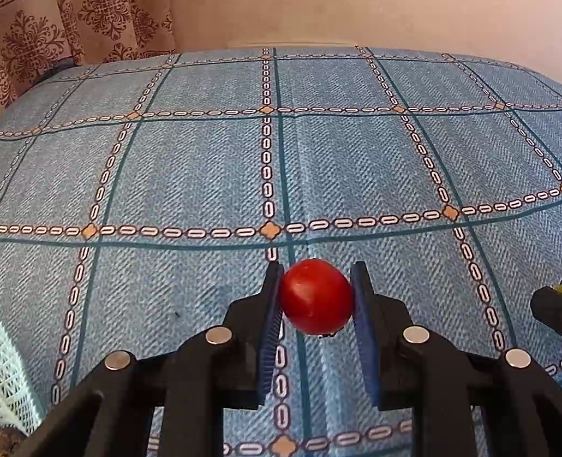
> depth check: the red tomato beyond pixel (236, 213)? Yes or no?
no
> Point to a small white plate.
small white plate not found
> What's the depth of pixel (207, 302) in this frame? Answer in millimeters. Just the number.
183
